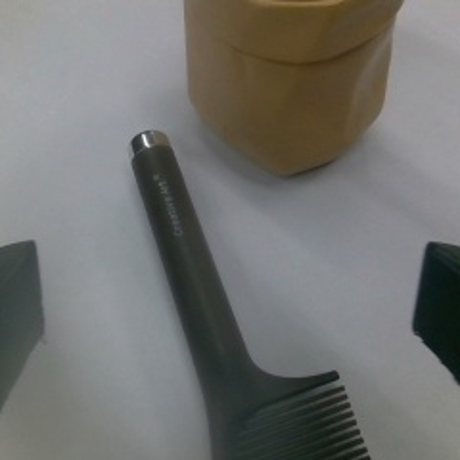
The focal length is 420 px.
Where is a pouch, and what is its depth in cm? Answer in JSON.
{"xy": [288, 81], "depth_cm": 13.8}
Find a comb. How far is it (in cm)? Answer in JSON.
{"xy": [207, 298], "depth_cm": 14.8}
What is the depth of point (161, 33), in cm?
23.3
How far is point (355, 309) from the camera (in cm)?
15.3
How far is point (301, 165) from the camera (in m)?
0.171
